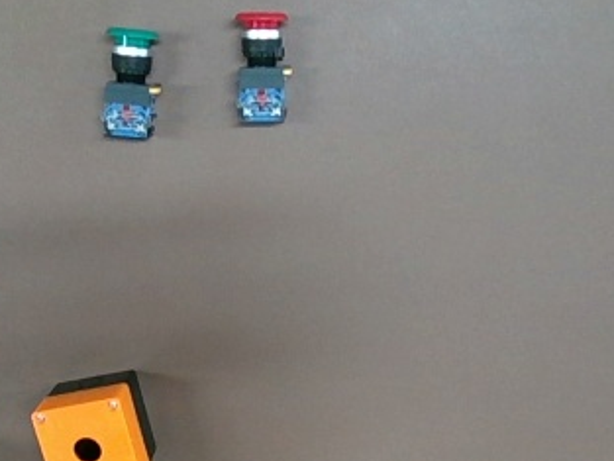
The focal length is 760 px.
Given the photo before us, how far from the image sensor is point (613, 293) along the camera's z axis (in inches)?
24.43

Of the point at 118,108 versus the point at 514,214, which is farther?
the point at 514,214

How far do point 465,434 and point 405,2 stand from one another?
13.92 inches

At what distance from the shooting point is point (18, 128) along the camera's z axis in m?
0.592

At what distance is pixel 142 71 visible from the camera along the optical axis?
56.7 cm

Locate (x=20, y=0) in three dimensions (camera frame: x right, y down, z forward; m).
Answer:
(-0.213, -0.169, 0.576)

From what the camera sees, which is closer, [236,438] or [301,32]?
[301,32]

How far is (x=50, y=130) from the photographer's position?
23.34 inches

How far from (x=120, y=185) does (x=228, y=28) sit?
5.74 inches

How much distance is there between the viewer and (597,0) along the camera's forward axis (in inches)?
22.85

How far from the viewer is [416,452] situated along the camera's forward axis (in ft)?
2.115

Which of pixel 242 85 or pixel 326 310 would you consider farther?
pixel 326 310

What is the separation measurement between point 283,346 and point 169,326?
96mm

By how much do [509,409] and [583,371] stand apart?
0.069m

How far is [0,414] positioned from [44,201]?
0.631ft

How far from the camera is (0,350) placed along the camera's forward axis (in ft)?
2.047

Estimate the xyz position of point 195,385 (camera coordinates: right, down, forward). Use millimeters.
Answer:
(-95, 132, 632)

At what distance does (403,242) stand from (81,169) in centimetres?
26.0

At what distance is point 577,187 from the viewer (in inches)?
23.83

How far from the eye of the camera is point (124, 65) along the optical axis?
22.01 inches

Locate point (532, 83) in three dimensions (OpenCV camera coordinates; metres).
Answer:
(0.170, -0.110, 0.591)
